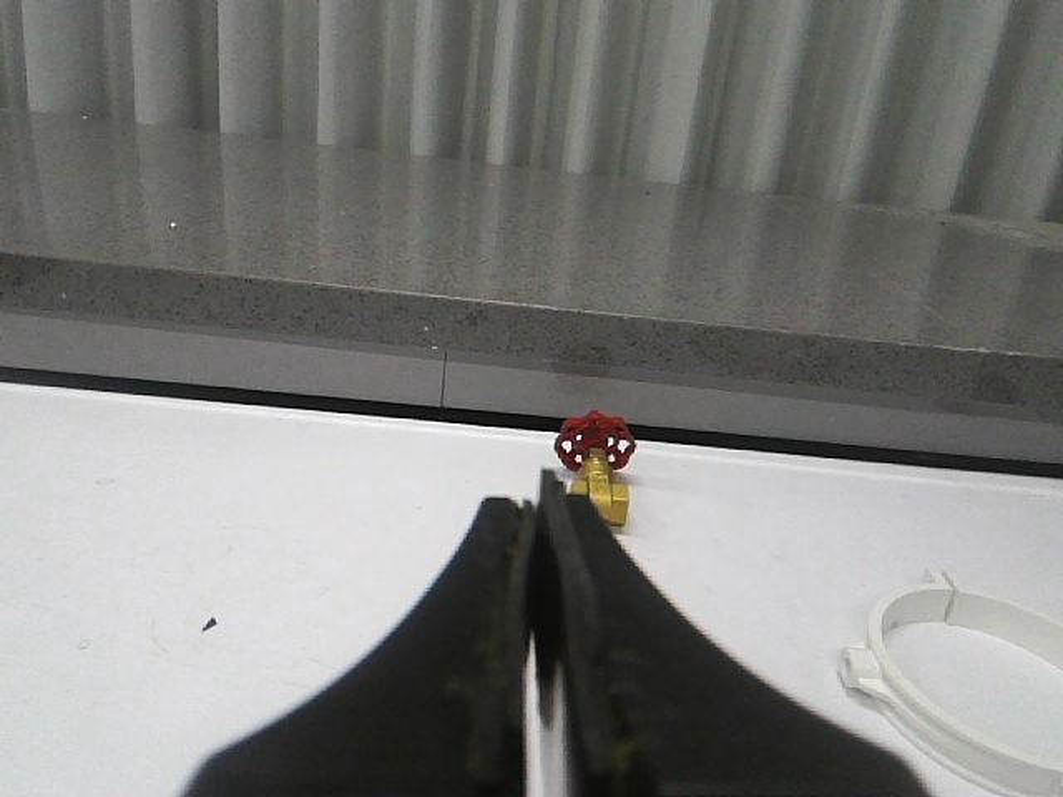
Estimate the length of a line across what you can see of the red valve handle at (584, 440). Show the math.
Physical size ~ 5.1 cm
Opposite edges: (555, 441), (633, 439)
Size in pixels = sqrt((633 - 555)**2 + (441 - 439)**2) = 78 px
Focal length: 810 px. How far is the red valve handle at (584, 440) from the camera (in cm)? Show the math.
Distance = focal length * physical size / size in pixels = 810 * 5.1 / 78 = 53.0 cm
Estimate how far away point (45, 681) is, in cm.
34.1
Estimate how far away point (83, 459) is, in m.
0.502
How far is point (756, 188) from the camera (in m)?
1.125
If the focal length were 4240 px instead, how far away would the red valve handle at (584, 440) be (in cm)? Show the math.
Distance = focal length * physical size / size in pixels = 4240 * 5.1 / 78 = 277.2 cm
